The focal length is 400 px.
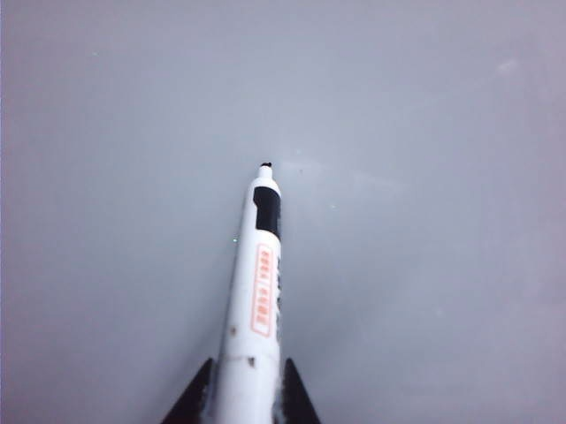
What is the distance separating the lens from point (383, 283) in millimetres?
167

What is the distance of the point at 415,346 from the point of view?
168mm

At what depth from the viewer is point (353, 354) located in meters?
0.169

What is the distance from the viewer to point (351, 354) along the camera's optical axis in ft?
0.555

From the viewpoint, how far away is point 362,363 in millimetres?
169

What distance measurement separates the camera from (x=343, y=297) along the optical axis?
0.551 feet

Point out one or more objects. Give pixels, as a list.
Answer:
- whiteboard (424, 177)
- marker pen (256, 299)

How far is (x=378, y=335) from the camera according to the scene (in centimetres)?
16.8

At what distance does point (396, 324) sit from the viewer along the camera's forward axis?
0.551 ft

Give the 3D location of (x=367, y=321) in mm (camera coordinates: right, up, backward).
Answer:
(33, -47, -168)
